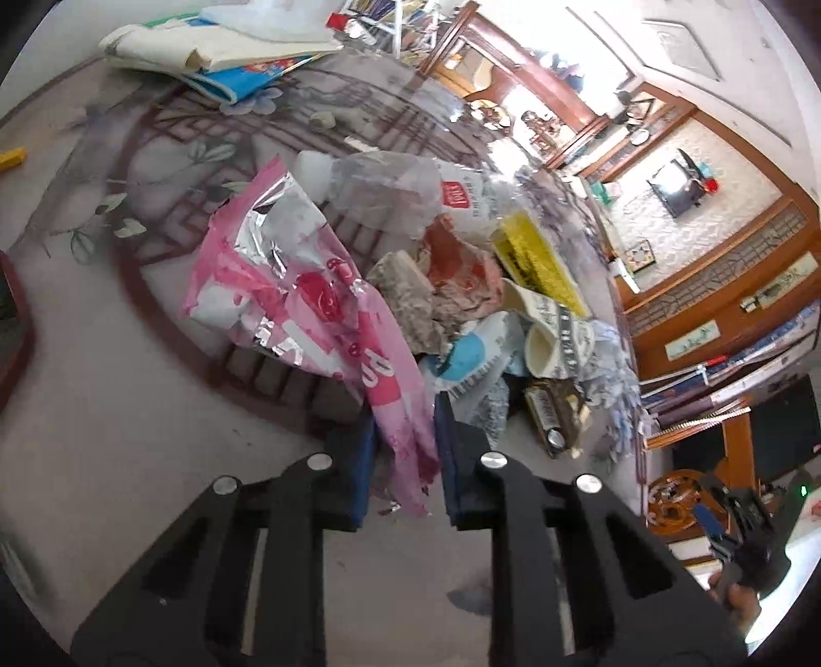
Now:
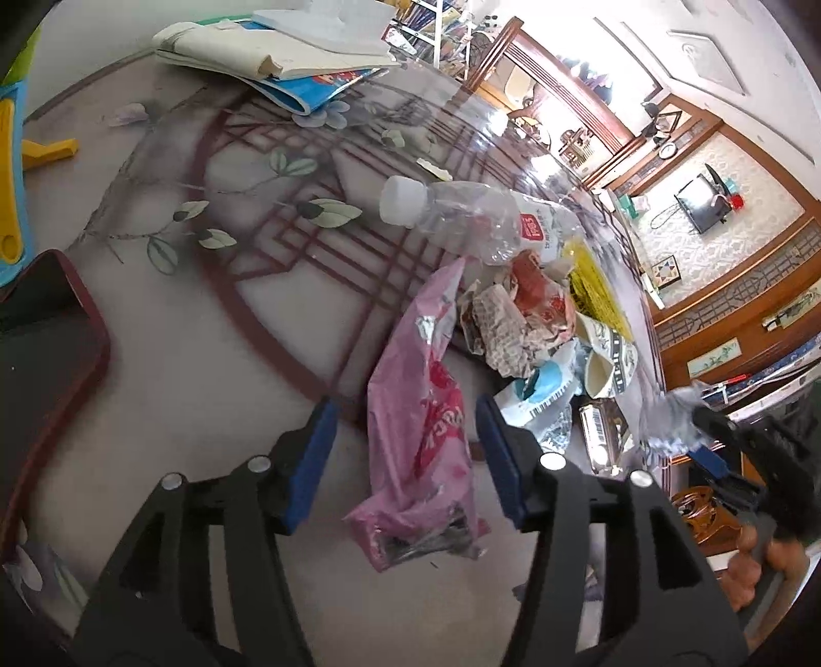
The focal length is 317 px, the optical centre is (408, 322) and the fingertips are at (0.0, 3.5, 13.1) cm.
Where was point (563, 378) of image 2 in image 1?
[486, 353]
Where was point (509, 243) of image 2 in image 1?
[430, 212]
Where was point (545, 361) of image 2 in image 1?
[464, 334]
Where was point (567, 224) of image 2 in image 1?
[504, 193]
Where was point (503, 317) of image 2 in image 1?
[406, 286]
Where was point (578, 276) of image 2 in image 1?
[523, 249]
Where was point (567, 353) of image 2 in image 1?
[494, 325]
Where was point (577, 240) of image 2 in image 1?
[519, 212]
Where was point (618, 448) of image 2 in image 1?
[576, 429]
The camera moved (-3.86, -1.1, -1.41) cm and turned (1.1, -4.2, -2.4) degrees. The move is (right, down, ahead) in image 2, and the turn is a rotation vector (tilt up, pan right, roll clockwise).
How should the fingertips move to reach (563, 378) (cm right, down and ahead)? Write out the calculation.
Match in image 1: (486, 353)
Lens distortion: too large to triangulate
Depth ~ 16.8 cm
Right of the camera ~ 9.1 cm
Down from the camera ~ 3.3 cm
Offset = (right, down, depth) - fingertips = (9.1, 3.3, 16.8) - (0.0, 3.5, 13.1) = (9.1, -0.2, 3.7) cm
Between the fingers? no
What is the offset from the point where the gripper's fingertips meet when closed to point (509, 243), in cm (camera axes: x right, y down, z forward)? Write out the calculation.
Match in image 1: (430, 212)
Lens distortion: too large to triangulate
Depth ~ 20.2 cm
Right of the camera ~ 6.8 cm
Down from the camera ~ -5.3 cm
Offset = (right, down, depth) - fingertips = (6.8, -5.3, 20.2) - (0.0, 3.5, 13.1) = (6.8, -8.8, 7.1) cm
Between the fingers? no
